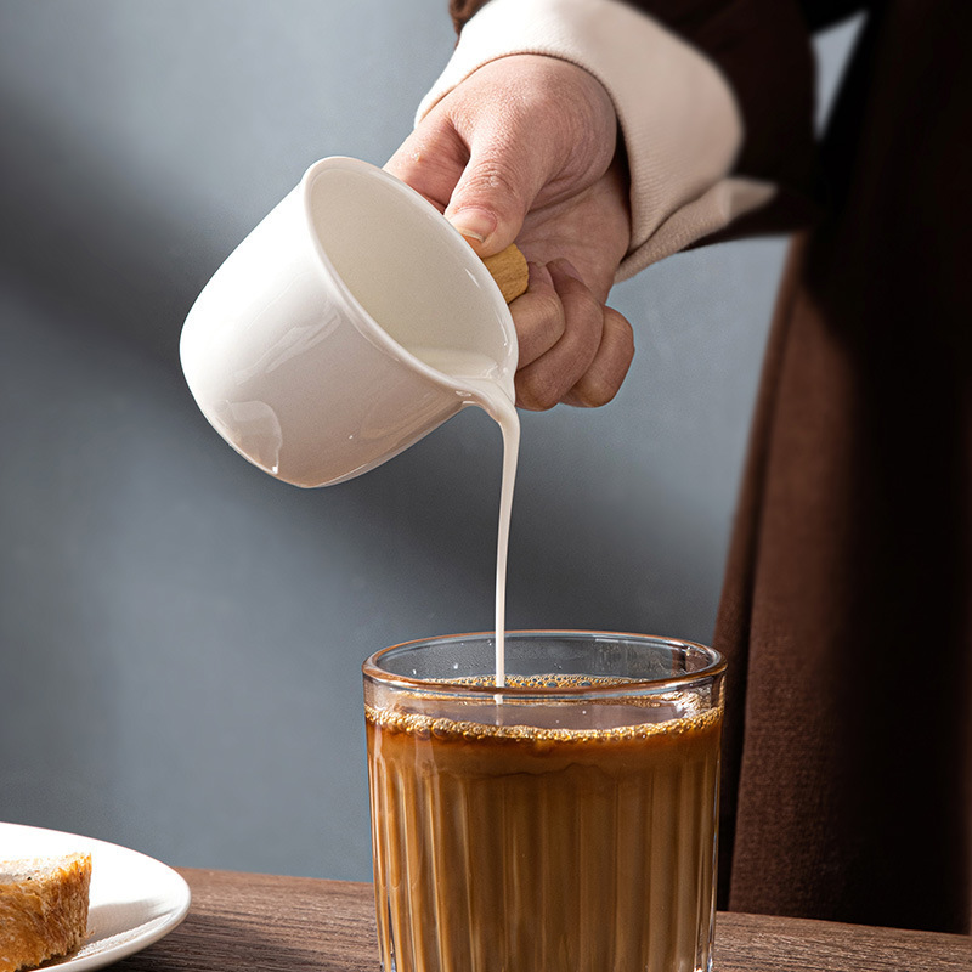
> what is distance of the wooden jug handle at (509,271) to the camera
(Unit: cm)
50.5 centimeters.
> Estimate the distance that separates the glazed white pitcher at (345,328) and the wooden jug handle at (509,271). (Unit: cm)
9.3 centimeters.
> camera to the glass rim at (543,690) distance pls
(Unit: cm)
39.6 centimeters.
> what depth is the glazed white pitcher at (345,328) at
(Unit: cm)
42.4 centimeters.
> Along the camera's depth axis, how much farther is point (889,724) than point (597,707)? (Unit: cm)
28.0 centimeters.
